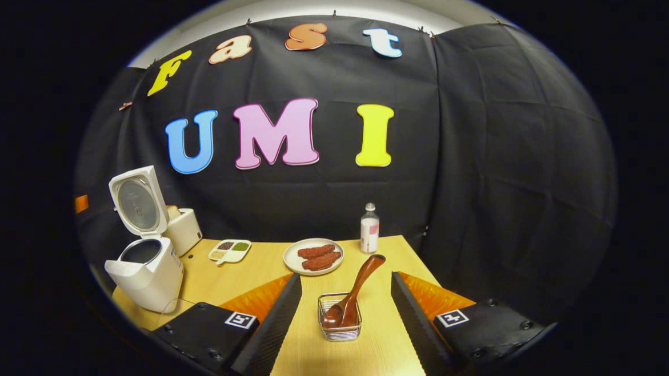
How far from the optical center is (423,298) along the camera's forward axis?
86mm

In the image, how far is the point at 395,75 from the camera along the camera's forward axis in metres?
0.689

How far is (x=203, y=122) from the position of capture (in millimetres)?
629

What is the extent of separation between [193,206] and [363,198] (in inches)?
32.61

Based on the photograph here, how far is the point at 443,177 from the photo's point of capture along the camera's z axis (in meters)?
0.755

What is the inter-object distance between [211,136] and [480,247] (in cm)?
130.7

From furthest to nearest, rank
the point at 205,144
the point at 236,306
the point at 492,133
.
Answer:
the point at 205,144 → the point at 492,133 → the point at 236,306

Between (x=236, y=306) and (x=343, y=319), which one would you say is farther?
(x=343, y=319)

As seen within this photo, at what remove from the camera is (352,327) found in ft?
0.692

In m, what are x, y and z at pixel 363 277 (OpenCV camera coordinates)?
(0.049, 0.178, 0.282)

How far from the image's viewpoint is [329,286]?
41.9 cm

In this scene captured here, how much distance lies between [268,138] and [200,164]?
364mm

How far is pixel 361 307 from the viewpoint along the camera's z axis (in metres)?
0.329

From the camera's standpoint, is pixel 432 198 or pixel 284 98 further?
pixel 432 198

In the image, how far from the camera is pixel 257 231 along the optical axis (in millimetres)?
770

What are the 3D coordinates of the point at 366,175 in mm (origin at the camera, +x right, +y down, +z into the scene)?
(134, -60, 761)

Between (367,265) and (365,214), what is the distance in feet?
0.894
